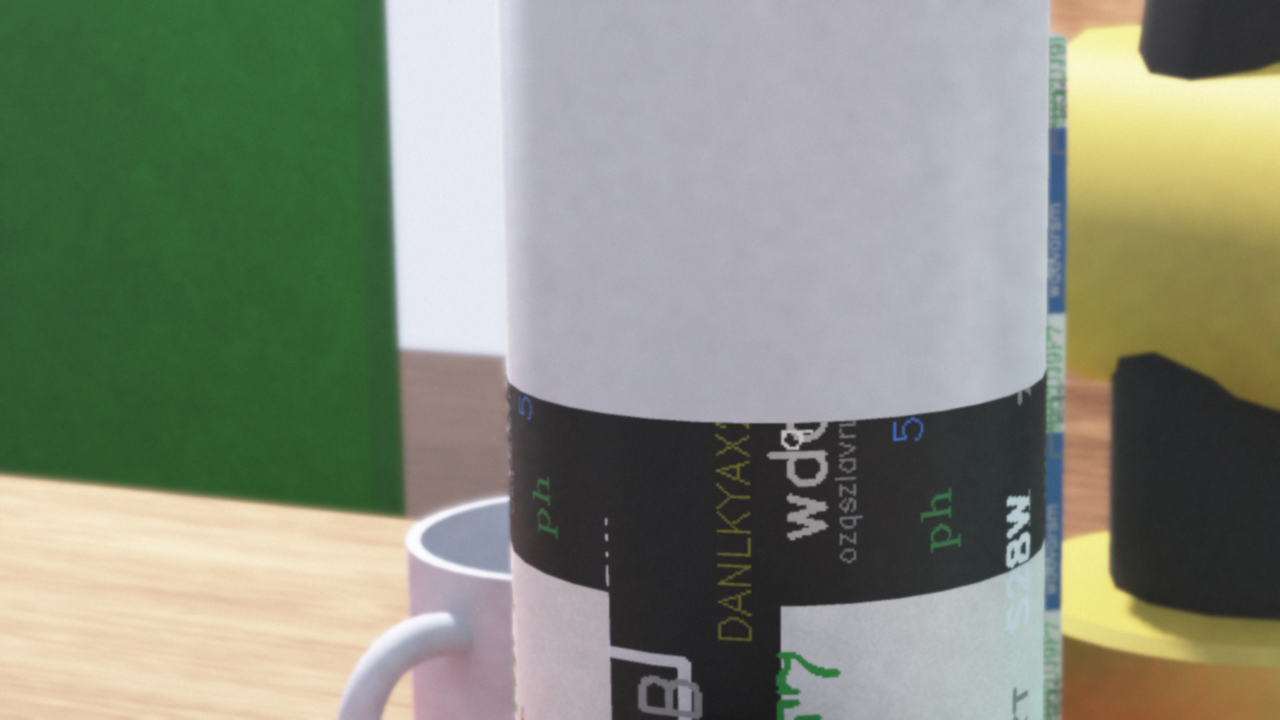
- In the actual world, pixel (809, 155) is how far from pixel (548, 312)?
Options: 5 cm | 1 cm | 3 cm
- 5 cm
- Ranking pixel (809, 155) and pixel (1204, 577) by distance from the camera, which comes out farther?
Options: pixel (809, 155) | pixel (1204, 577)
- pixel (1204, 577)
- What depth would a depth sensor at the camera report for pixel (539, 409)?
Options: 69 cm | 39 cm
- 39 cm
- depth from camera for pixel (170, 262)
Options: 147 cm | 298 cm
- 298 cm
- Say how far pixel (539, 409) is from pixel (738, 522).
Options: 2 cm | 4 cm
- 4 cm
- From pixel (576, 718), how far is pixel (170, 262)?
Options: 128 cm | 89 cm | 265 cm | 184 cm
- 265 cm
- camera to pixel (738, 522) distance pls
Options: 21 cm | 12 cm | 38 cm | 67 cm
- 38 cm
